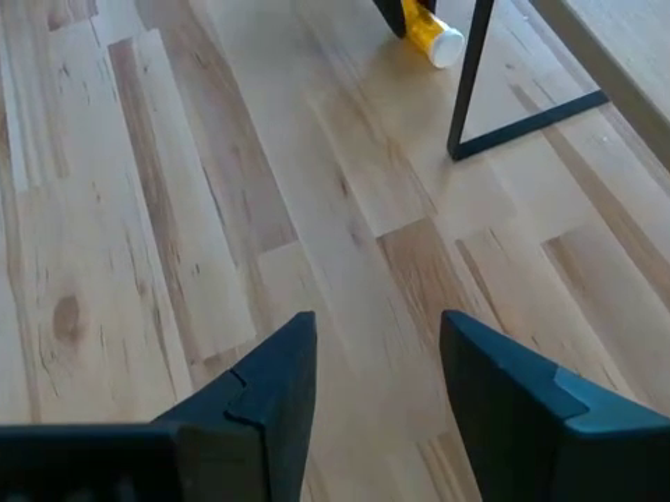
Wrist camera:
i need the depth for the surface at (x=133, y=428)

The camera is 36 mm from the surface at (x=133, y=428).

Which is further into the scene, the surface at (x=208, y=205) or the surface at (x=475, y=384)?

The farther one is the surface at (x=208, y=205).

Can you see whether the surface at (x=196, y=431) or the surface at (x=141, y=173) is farther from the camera?

Looks like the surface at (x=141, y=173).

